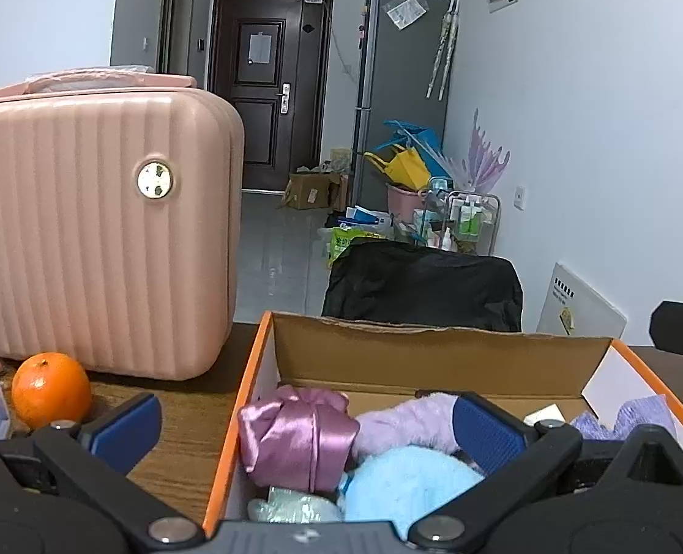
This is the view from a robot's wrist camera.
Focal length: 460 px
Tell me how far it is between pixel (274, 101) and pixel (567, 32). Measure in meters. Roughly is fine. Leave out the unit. 3.4
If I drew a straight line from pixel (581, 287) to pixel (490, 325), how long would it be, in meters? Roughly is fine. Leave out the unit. 0.4
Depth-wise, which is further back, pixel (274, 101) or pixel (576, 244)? pixel (274, 101)
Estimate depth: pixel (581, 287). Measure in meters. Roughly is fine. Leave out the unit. 1.2
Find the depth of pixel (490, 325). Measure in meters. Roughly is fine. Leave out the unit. 1.1
